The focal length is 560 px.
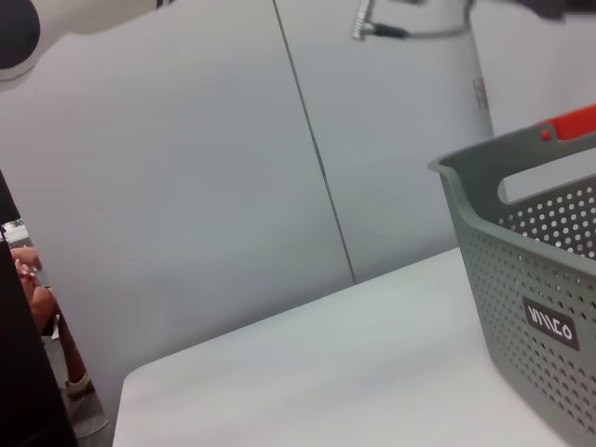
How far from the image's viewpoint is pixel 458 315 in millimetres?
637

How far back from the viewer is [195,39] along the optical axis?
0.76 m

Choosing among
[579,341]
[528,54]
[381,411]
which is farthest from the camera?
[528,54]

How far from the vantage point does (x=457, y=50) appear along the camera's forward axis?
2.675 feet

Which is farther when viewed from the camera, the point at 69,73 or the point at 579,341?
the point at 69,73

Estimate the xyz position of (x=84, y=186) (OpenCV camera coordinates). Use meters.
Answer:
(-0.297, -0.054, 0.767)

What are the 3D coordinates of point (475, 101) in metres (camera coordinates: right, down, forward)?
(0.252, -0.184, 0.834)

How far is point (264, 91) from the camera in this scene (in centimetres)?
78.6

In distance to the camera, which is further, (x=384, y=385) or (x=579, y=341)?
(x=384, y=385)

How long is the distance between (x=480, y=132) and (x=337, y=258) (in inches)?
11.17

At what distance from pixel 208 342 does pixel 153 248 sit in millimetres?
153

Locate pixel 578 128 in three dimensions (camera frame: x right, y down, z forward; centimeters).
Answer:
(25.5, -9.0, 52.8)

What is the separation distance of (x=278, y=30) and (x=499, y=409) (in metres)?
0.55

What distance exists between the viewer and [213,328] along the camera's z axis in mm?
826

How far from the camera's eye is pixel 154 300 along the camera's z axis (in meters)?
0.81

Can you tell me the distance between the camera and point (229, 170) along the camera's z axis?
798 mm

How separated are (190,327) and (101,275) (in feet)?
0.47

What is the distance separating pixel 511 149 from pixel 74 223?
1.855ft

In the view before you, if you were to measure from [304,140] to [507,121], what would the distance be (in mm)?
286

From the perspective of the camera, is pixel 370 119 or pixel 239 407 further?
pixel 370 119

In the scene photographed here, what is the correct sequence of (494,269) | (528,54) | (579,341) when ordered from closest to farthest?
(579,341)
(494,269)
(528,54)

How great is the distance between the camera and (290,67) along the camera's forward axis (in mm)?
786

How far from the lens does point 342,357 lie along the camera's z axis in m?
0.62
